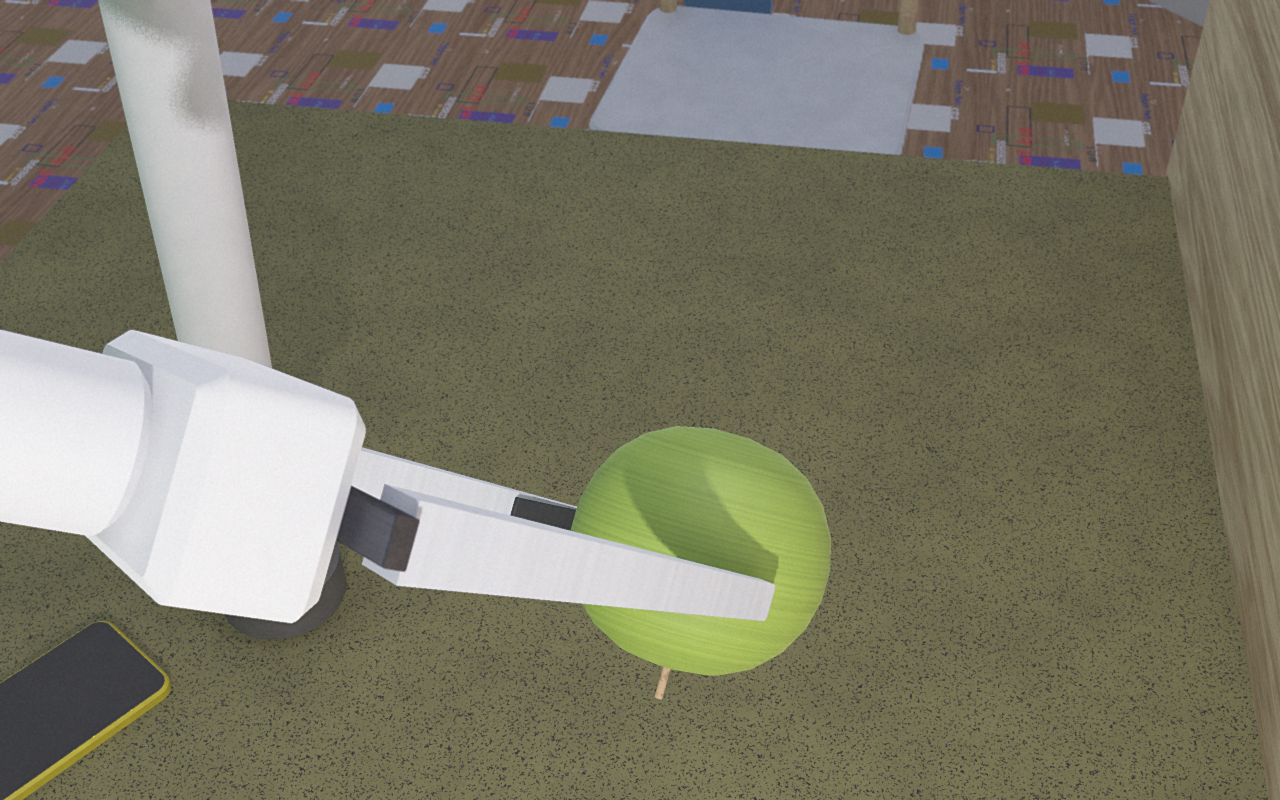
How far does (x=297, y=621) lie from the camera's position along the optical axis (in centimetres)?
81.7

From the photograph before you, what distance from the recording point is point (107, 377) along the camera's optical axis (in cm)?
30.5

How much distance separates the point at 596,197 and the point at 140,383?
2.921 ft

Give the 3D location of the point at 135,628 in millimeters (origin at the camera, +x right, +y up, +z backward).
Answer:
(-298, -135, -835)

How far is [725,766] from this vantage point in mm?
754

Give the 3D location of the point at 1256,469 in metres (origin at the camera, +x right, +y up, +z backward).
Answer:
(0.359, -0.040, -0.823)

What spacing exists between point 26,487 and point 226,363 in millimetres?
49

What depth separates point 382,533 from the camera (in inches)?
11.67

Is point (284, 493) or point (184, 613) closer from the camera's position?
point (284, 493)

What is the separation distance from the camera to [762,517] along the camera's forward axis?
0.388 metres

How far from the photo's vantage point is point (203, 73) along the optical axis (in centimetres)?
58.2

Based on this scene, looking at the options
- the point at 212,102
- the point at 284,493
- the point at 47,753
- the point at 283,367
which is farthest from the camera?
the point at 283,367

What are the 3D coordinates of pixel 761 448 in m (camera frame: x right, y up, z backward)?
(0.035, -0.014, -0.409)

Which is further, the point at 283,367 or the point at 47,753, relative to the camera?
the point at 283,367

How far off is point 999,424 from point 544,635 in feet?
1.141

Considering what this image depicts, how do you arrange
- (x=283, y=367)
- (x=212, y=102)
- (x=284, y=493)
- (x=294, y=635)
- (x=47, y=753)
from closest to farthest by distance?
(x=284, y=493)
(x=212, y=102)
(x=47, y=753)
(x=294, y=635)
(x=283, y=367)

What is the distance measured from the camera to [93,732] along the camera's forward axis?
0.769 metres

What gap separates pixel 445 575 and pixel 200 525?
52mm

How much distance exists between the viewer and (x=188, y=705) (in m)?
0.792

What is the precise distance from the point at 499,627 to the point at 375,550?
543 millimetres

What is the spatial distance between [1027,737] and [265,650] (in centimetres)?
43.2

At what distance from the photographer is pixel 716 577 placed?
1.187 feet

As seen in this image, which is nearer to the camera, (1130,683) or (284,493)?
(284,493)
